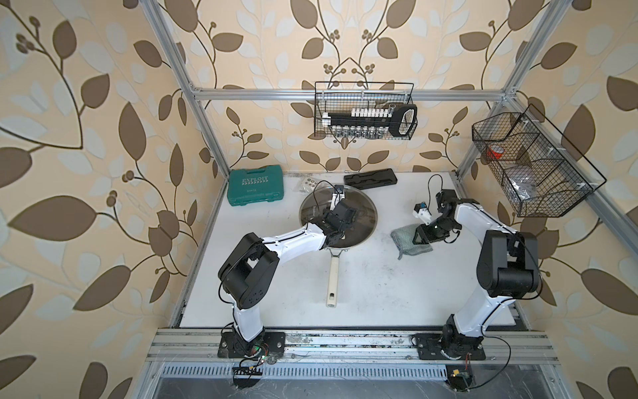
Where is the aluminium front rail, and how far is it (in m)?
(170, 345), 0.765 m
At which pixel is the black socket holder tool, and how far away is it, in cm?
(398, 120), 85.1 cm
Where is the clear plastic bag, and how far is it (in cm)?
(525, 187), 73.7 cm
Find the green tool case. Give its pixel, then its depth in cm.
(265, 182), 112.5 cm
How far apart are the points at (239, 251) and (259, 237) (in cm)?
4.7
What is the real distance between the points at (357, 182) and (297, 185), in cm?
28.6
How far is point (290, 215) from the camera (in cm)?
107.1
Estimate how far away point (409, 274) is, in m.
0.907
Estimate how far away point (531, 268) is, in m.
0.473
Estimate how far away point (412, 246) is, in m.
0.948
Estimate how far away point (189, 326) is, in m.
0.794
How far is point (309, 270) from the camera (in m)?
0.906
